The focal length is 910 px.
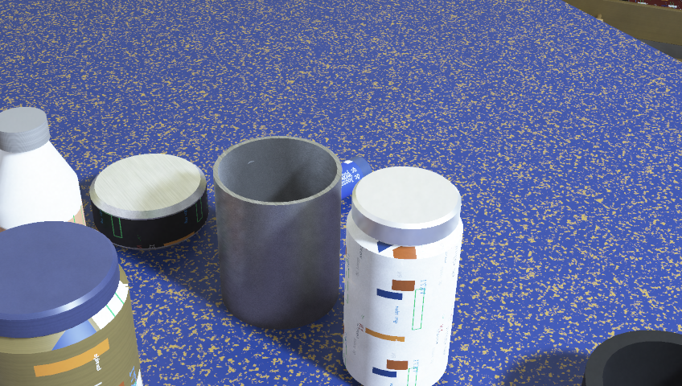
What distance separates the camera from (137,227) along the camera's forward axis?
25.17 inches

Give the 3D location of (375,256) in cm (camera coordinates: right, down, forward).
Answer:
(1.9, 3.4, 48.4)

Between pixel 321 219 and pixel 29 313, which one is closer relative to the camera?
pixel 29 313

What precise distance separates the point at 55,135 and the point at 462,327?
1.327 ft

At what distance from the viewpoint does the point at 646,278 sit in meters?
0.641

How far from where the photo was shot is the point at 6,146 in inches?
20.01

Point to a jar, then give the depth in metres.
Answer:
(400, 277), 0.487 metres

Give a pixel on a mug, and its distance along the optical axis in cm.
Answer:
(281, 238), 54.8 cm

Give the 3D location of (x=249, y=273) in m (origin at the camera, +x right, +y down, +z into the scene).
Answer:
(-0.057, 0.051, 0.568)

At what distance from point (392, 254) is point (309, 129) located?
34.0 cm

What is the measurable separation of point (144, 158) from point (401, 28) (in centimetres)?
39.9

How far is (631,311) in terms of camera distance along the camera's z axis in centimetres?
61.1

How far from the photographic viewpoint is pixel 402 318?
50.3 centimetres

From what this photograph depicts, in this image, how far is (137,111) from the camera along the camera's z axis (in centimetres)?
82.6

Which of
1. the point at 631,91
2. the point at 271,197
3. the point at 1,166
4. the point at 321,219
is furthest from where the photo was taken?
the point at 631,91

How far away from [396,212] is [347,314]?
82 millimetres

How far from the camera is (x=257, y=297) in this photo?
576mm

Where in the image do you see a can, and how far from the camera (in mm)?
(149, 201), 646 mm

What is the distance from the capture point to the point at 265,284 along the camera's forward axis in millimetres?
569

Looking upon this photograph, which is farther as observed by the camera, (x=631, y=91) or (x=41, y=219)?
(x=631, y=91)
